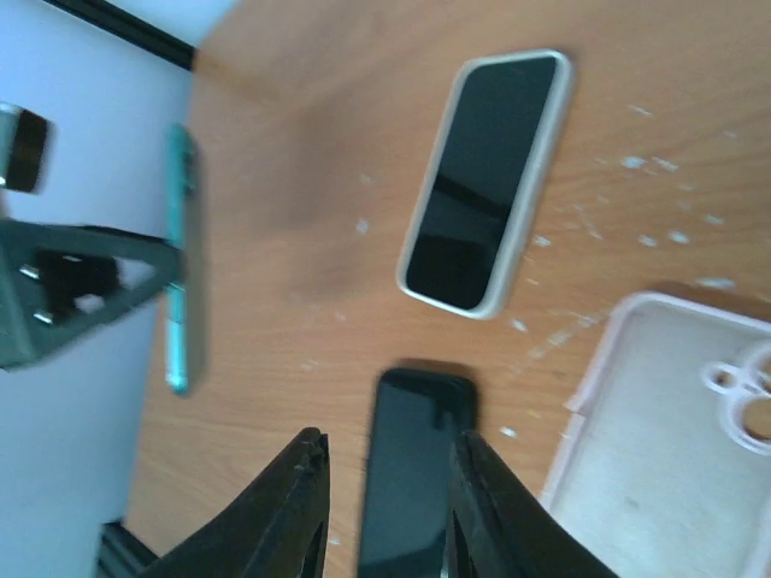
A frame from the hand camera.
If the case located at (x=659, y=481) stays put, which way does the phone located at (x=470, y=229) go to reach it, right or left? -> Right
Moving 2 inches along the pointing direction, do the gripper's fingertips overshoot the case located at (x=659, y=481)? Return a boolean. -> False
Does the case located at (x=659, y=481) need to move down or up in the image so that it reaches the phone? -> Up
